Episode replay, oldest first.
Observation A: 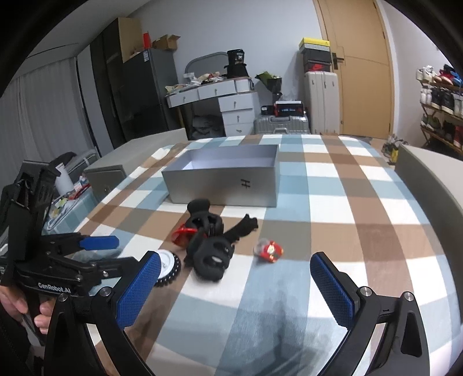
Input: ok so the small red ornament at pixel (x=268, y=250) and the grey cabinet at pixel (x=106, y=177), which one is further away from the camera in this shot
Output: the grey cabinet
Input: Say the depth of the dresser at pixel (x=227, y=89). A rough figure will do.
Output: 1469 mm
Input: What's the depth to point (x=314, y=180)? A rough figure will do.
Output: 295 mm
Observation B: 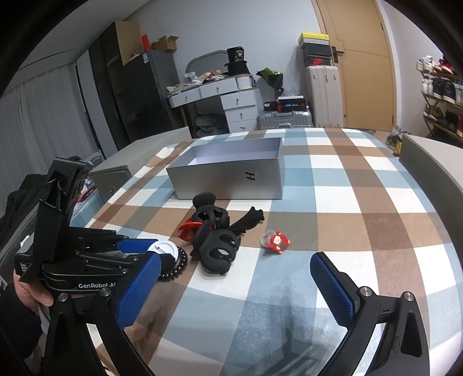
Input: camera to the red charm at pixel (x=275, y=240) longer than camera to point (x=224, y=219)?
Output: no
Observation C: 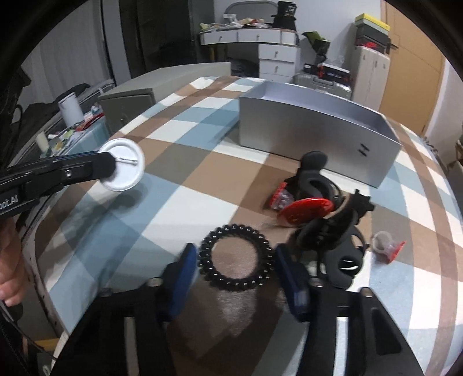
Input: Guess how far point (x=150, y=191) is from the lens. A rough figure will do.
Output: 169 mm
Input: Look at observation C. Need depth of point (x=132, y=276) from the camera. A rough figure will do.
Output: 113 mm
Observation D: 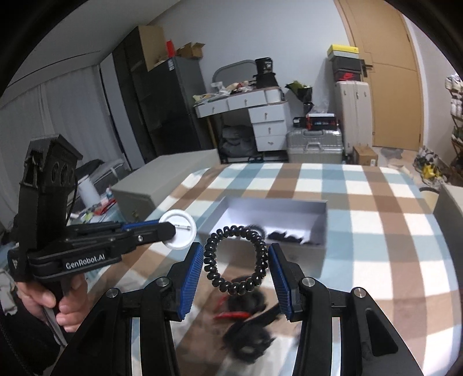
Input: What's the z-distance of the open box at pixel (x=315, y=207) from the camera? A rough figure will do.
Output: 258 mm
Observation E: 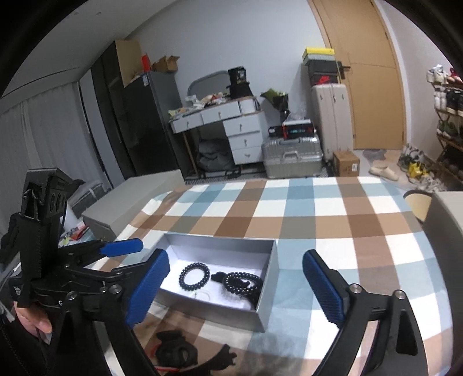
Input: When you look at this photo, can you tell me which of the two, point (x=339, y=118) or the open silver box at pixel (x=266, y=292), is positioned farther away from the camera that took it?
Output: point (x=339, y=118)
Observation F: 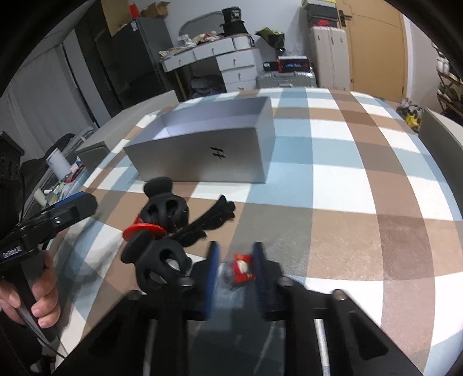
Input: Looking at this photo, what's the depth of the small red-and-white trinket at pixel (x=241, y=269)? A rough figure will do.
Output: 114 mm
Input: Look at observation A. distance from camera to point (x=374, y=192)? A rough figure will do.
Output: 238 mm
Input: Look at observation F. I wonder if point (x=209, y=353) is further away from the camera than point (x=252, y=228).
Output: no
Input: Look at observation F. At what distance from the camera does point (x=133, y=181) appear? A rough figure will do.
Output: 253 mm
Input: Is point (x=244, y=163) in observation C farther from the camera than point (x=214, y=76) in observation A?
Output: no
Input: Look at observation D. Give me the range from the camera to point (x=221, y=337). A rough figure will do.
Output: 170 mm
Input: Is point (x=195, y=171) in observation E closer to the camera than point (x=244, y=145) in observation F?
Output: no
